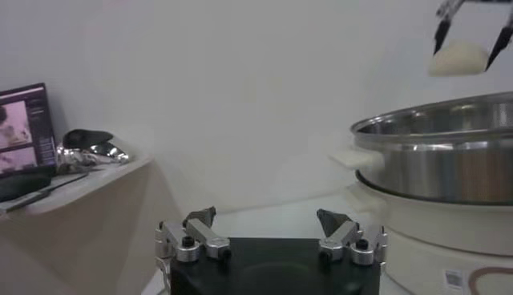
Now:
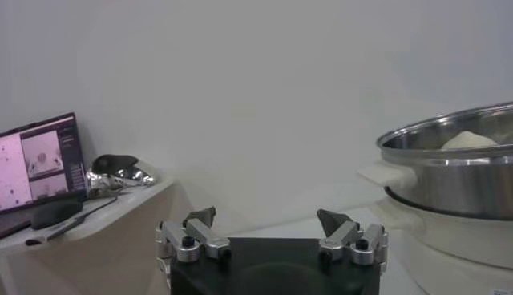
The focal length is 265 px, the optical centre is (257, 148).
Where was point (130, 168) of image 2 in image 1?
[104, 144]
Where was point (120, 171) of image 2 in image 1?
[93, 147]
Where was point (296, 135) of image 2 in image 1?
[277, 120]
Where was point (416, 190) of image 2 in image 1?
[383, 174]
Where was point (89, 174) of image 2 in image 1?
[59, 149]
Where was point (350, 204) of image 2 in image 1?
[322, 188]
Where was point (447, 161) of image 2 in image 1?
[415, 146]
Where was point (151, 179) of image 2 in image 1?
[126, 156]
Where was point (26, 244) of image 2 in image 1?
out of view
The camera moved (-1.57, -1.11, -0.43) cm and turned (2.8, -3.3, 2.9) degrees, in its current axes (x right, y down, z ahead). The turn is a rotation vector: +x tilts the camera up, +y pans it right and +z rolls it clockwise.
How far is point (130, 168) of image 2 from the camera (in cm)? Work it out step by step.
Match in image 1: (104, 144)
Lens distortion: small
Corrected for the turn = (104, 144) rotated by (-2.8, 3.3, -2.9) degrees = (124, 164)
Shift in x = 124 - 130 = -6 px, too small to triangulate
Estimated depth: about 69.6 cm
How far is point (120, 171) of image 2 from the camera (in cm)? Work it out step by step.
Match in image 1: (93, 147)
Lens distortion: small
Corrected for the turn = (93, 147) rotated by (-2.8, 3.3, -2.9) degrees = (114, 167)
Shift in x = 114 - 120 = -6 px, too small to triangulate
Estimated depth: about 68.9 cm
